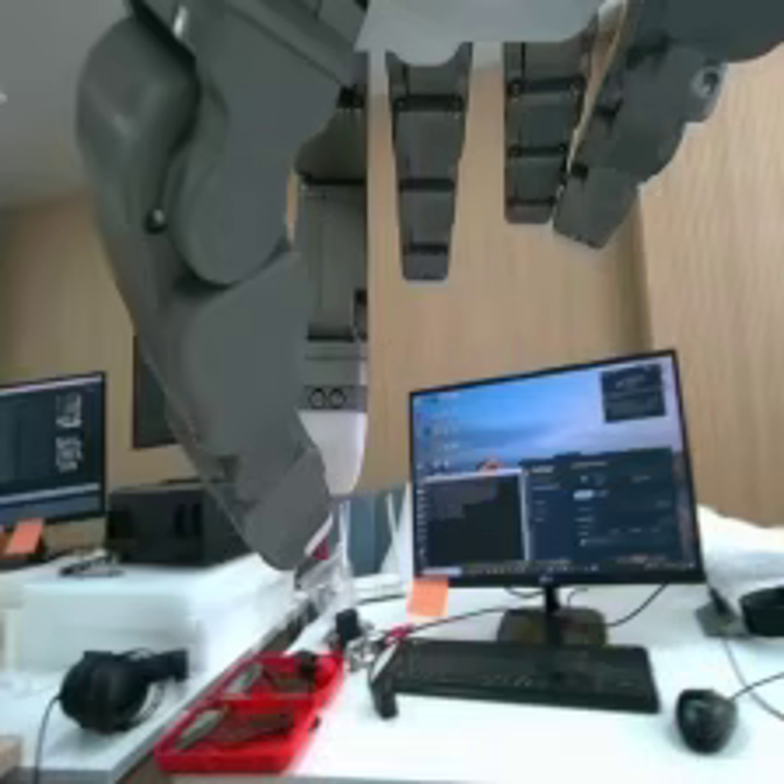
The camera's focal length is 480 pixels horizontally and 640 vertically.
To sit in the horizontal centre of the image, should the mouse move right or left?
left
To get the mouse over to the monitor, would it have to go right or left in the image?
left
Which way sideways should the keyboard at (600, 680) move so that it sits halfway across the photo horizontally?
left
